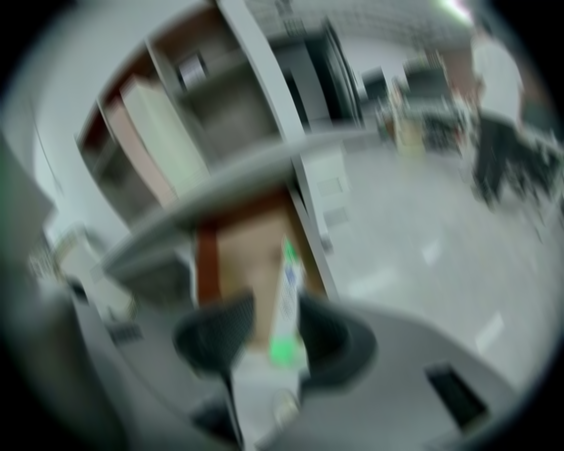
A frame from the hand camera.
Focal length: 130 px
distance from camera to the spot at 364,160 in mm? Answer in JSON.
{"answer_mm": 1686}
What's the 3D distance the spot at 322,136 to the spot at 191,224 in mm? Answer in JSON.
{"answer_mm": 263}
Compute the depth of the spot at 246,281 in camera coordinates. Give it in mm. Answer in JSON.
{"answer_mm": 216}
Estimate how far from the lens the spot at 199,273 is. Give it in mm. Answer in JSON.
{"answer_mm": 194}
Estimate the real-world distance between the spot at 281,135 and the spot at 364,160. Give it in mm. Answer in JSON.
{"answer_mm": 1938}
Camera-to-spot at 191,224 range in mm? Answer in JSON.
{"answer_mm": 232}
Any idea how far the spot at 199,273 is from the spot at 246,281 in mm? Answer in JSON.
{"answer_mm": 82}
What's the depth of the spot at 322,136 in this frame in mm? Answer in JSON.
{"answer_mm": 120}
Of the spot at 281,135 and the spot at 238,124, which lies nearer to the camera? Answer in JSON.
{"answer": "spot at 281,135"}
